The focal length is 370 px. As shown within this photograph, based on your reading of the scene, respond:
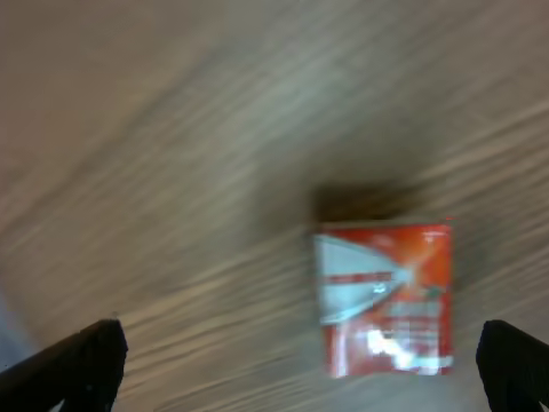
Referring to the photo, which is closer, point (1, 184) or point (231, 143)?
point (231, 143)

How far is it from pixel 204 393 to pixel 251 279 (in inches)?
3.68

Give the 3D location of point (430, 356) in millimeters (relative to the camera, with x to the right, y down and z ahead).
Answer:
(89, 86, 206)

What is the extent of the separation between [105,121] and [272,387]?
209 mm

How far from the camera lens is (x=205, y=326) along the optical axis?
257mm

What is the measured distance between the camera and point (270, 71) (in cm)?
22.2

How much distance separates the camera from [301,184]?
23.1 centimetres

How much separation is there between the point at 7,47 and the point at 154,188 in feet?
0.422

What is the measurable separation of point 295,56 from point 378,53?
4.8cm

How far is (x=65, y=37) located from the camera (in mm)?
237

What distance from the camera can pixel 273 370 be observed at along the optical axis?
255 millimetres

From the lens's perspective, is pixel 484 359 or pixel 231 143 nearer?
pixel 484 359

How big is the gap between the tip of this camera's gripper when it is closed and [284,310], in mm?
156

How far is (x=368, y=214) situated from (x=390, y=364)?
8.8 cm

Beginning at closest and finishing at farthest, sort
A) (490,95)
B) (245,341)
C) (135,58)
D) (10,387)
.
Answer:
(10,387) < (490,95) < (135,58) < (245,341)

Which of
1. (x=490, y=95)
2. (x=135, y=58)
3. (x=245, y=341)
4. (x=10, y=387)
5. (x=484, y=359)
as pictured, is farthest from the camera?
(x=245, y=341)

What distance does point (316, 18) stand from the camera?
21.3 centimetres

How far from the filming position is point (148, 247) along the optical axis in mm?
253

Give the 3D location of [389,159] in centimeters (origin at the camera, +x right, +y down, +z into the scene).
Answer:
(6.9, -2.8, 22.0)

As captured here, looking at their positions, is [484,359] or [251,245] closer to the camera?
[484,359]

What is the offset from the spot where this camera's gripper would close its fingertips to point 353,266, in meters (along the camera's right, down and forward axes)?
(0.039, -0.001, 0.109)

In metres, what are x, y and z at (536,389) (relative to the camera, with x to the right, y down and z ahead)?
(0.051, 0.036, 0.069)

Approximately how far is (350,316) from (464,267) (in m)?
0.080

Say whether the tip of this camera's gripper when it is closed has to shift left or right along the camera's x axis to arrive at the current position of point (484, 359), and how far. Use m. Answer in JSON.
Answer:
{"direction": "right", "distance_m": 0.047}

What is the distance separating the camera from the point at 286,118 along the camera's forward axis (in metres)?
0.225

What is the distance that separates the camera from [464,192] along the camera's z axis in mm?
216

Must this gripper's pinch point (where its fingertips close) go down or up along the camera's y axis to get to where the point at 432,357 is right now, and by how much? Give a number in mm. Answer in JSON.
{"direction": "down", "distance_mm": 52}
